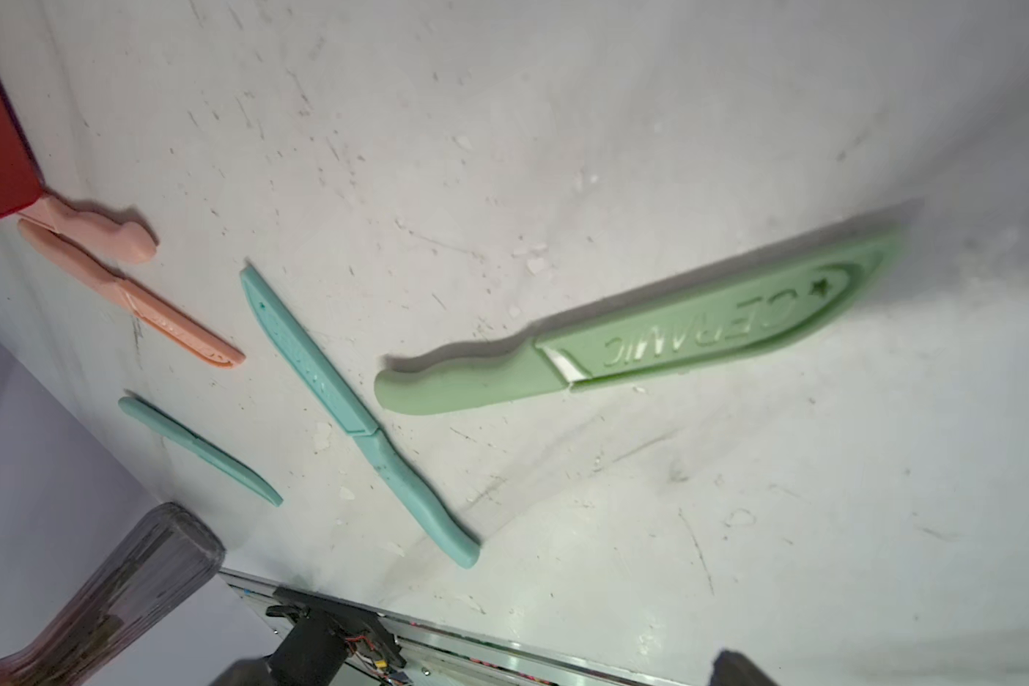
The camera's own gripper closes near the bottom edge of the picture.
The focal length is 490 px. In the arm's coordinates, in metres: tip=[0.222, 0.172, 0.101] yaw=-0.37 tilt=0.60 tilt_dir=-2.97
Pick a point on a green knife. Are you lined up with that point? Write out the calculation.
Green knife: at (624, 344)
Where the gripper would land if it went straight down: (634, 394)
Error right in the picture: about -0.006 m
Error up in the picture: about 0.019 m
Picture right, in the arm's axes = (cos(yaw), sin(yaw)) = (cos(-0.37), sin(-0.37)) = (0.932, -0.362)
Picture up, in the arm's axes = (-sin(yaw), cos(yaw)) = (0.362, 0.932)
Move = error right * picture right + error up * picture up = -0.006 * (0.932, -0.362) + 0.019 * (0.362, 0.932) = (0.001, 0.020) m
New position = tip + move = (0.222, 0.172) + (0.001, 0.020) = (0.223, 0.192) m
Distance to move = sqrt(0.001^2 + 0.020^2) = 0.02002 m
Lined up (within 0.02 m)? 0.02002 >= 0.02, so no
